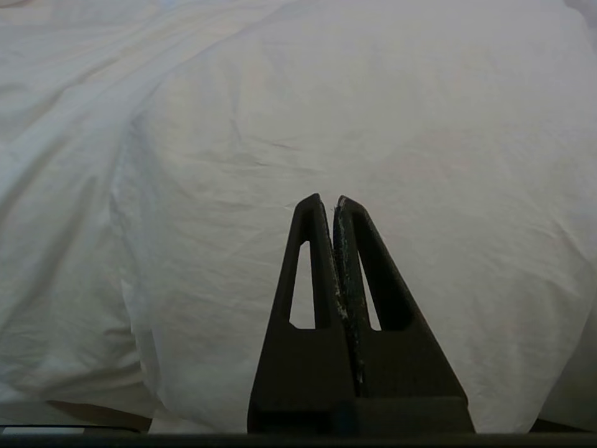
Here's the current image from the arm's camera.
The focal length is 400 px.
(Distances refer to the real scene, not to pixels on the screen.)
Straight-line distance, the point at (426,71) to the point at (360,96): 6 centimeters.
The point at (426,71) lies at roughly 30 centimeters from the camera.
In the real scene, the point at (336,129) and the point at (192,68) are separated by 13 centimeters, point to point.
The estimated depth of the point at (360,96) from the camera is 30 centimeters.
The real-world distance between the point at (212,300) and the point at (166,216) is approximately 7 centimeters.
